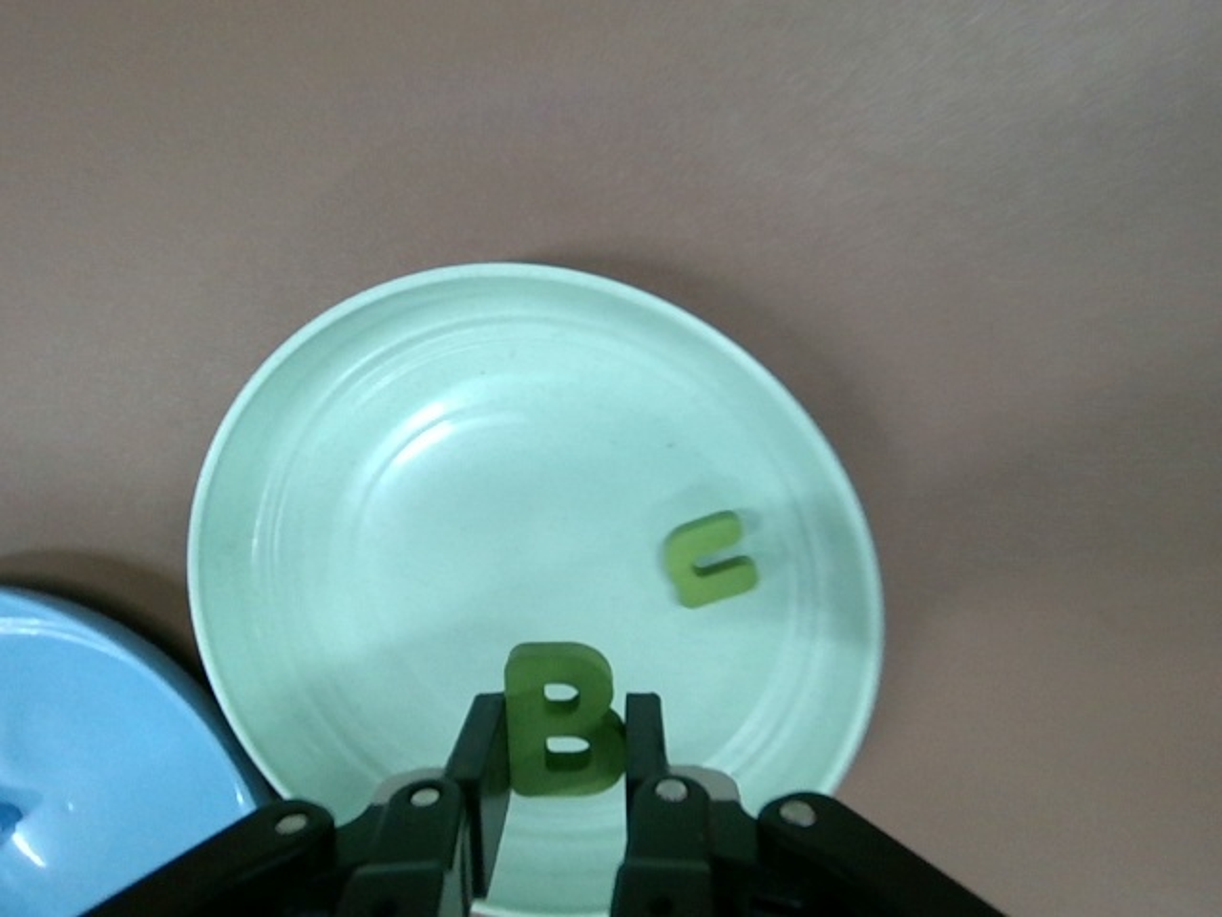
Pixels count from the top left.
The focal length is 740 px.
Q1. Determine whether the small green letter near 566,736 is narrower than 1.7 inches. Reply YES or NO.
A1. YES

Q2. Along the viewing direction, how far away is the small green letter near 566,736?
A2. 5.9 inches.

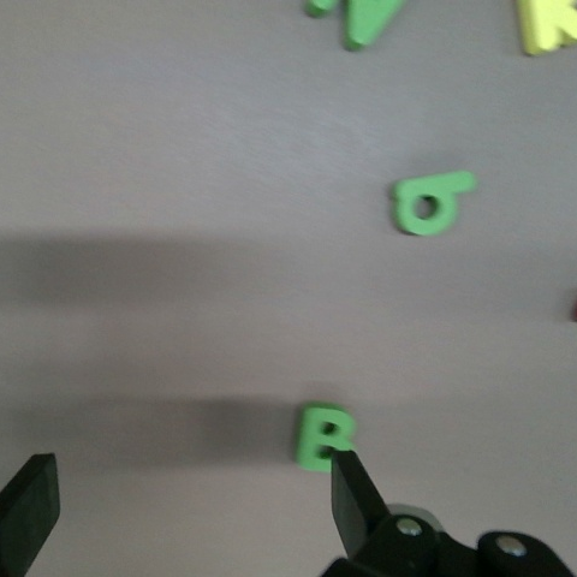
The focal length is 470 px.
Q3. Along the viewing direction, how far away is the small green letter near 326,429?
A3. 8.5 inches.

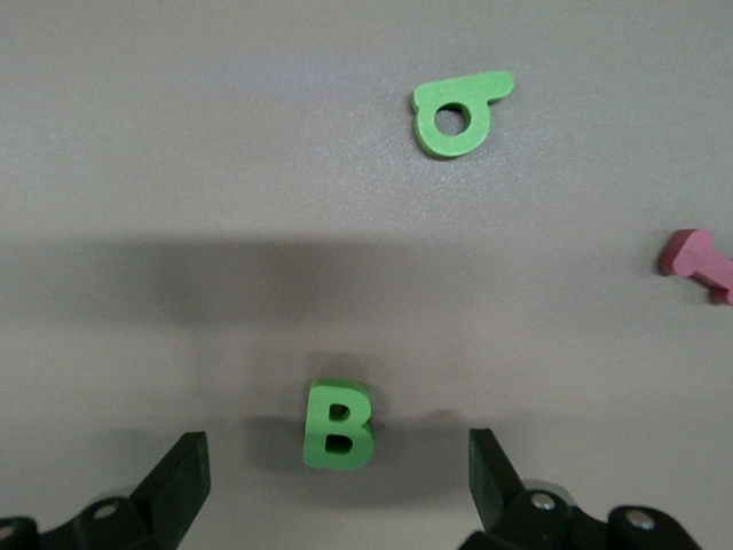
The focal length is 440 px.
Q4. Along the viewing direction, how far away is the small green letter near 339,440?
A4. 6.3 inches.

